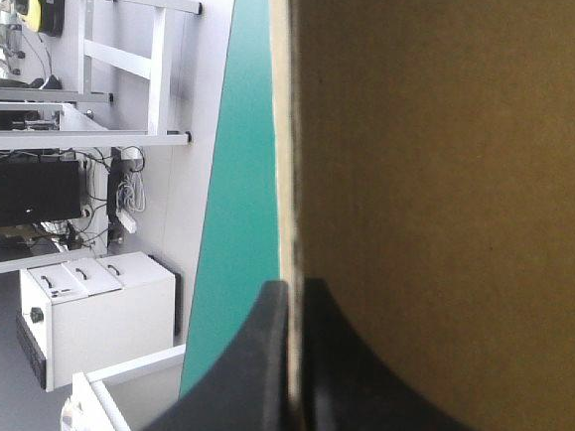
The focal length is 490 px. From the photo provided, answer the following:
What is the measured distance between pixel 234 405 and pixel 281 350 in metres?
0.019

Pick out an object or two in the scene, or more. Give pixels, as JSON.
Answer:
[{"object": "board", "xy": [453, 171]}]

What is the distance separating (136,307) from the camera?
2026 mm

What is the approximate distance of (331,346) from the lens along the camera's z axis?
3.42 inches

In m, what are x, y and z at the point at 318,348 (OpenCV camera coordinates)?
(0.005, 0.023, 0.087)

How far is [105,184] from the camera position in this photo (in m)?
2.456

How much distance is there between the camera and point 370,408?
0.069 m

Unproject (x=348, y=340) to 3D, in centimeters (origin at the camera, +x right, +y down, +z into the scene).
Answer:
(1.1, 2.2, 8.9)

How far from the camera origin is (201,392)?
0.244 feet

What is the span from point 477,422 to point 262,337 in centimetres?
11.8

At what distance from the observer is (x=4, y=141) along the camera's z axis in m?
1.542

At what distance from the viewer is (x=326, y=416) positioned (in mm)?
68

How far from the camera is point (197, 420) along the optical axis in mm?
67
